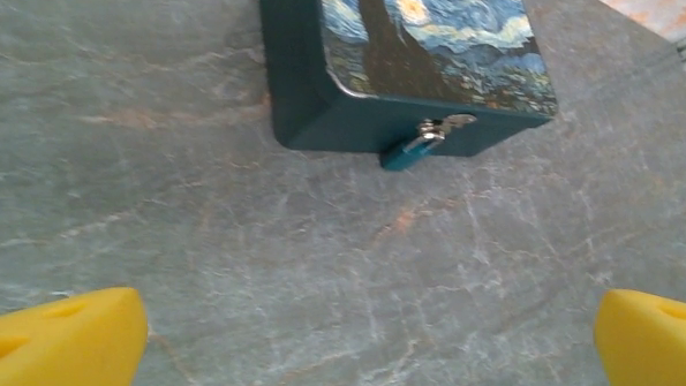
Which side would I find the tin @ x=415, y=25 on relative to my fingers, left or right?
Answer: right
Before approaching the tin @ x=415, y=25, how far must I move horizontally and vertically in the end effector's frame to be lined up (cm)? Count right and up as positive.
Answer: (2.5, 2.1)
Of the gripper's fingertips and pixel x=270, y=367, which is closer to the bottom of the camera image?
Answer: pixel x=270, y=367
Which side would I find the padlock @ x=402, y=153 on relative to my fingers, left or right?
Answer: right
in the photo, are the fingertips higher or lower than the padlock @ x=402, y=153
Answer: lower
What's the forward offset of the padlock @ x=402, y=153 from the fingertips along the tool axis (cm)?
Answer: 18.1
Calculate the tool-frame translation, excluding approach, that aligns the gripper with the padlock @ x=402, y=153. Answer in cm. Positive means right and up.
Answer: (2.0, -5.6)
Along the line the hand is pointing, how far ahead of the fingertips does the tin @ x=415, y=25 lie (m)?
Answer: 0.183
